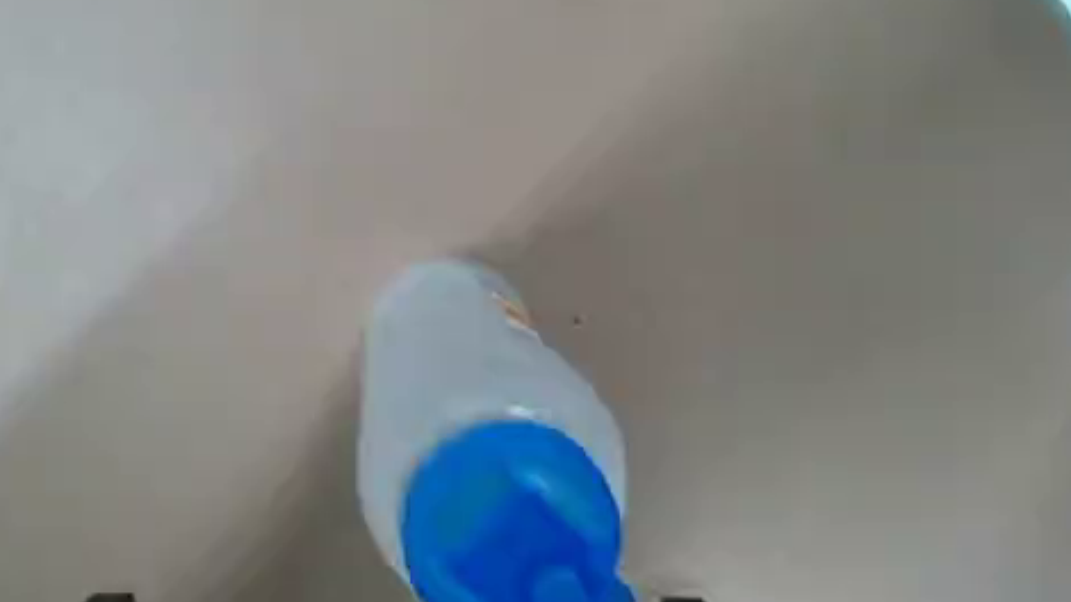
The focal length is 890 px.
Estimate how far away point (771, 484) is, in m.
0.518
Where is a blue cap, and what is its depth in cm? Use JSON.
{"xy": [509, 514], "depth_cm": 23.9}
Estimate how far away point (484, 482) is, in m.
0.243
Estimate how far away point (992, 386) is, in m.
0.517
